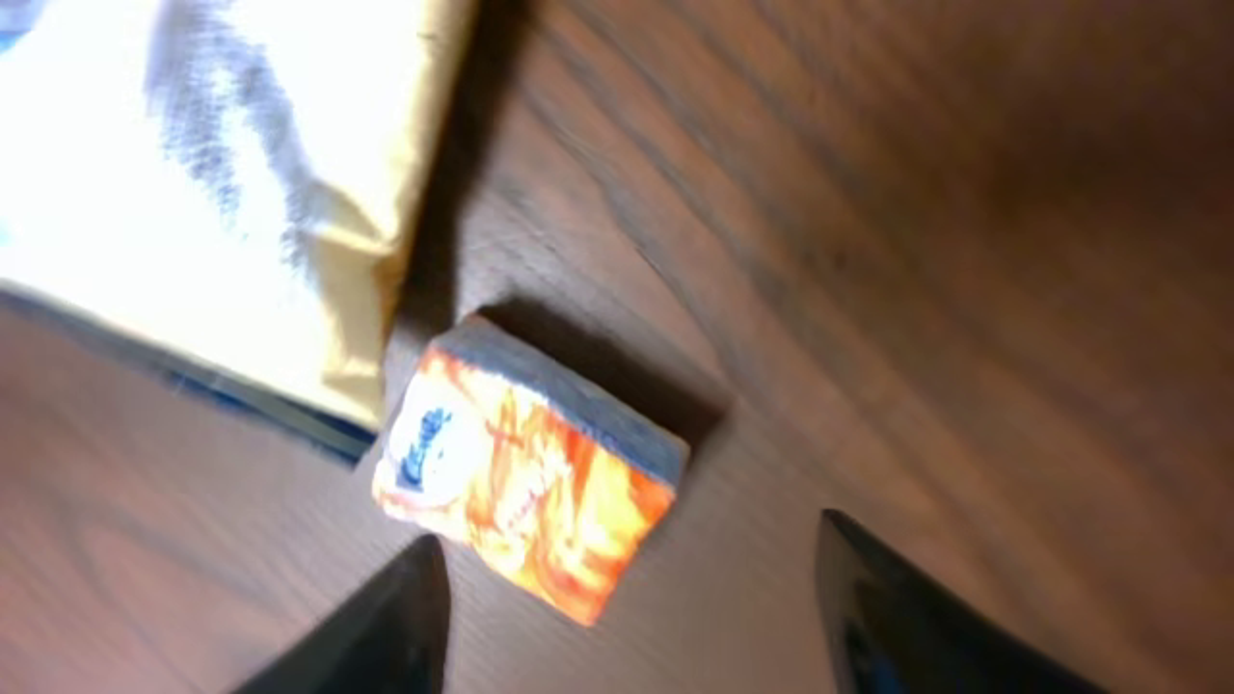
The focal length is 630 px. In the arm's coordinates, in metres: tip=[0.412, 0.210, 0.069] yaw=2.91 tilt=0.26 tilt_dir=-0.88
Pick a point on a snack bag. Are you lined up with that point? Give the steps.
Snack bag: pixel (529, 469)
Spot straight below the gripper: (673, 393)
Error right in the picture: about -0.032 m
Error up in the picture: about -0.013 m
Picture right, in the arm's axes = (cos(yaw), sin(yaw)) = (cos(2.91), sin(2.91)) = (-0.973, 0.230)
Picture up, in the arm's axes = (-sin(yaw), cos(yaw)) = (-0.230, -0.973)
Move = error right * picture right + error up * picture up = -0.032 * (-0.973, 0.230) + (-0.013) * (-0.230, -0.973) = (0.034, 0.005) m
New position = tip + move = (0.412, 0.210) + (0.034, 0.005) = (0.446, 0.215) m
Distance to move = sqrt(0.034^2 + 0.005^2) = 0.034 m
Lined up (within 0.02 m)? 0.034 >= 0.02, so no
